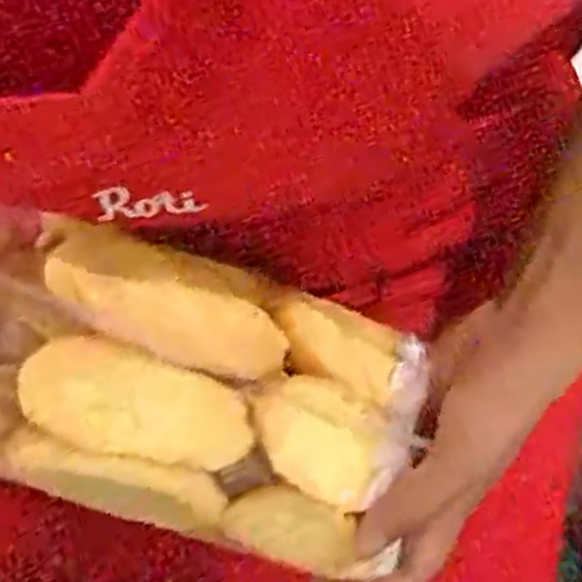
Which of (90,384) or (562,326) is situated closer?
(90,384)

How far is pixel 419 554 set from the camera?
14.89 inches

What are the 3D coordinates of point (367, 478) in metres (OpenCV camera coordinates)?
(0.034, 0.078, 0.361)

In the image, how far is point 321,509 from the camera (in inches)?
13.71

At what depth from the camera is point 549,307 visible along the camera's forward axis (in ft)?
1.176

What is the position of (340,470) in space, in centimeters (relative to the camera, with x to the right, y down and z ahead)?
(2.2, 7.3, 35.3)

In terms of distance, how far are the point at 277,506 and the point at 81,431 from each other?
8.2 centimetres

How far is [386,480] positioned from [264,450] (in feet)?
0.209

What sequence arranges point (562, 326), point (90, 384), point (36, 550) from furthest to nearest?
1. point (36, 550)
2. point (562, 326)
3. point (90, 384)

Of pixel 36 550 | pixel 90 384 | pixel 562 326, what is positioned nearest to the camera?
pixel 90 384

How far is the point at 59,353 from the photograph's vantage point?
30.0 centimetres

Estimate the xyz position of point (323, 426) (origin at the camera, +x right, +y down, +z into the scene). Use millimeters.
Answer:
(14, 54, 347)

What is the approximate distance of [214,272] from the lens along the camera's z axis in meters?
0.338

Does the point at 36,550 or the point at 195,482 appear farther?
the point at 36,550

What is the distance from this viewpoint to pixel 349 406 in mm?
353

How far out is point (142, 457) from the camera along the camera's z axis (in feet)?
1.062

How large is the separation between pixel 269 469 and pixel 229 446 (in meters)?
0.020

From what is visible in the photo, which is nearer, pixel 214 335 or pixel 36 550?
pixel 214 335

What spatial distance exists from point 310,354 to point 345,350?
22 mm

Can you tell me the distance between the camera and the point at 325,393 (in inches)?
13.61

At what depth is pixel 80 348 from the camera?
0.988ft

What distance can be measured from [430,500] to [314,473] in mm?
60
